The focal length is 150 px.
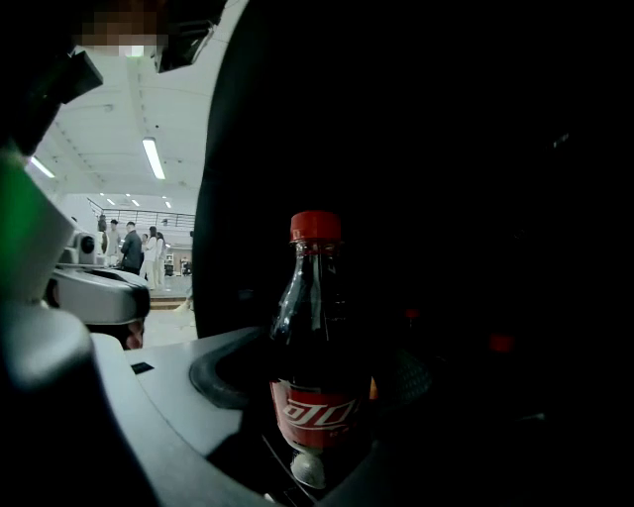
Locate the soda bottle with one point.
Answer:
[320,357]

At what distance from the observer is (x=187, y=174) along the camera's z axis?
2350 millimetres
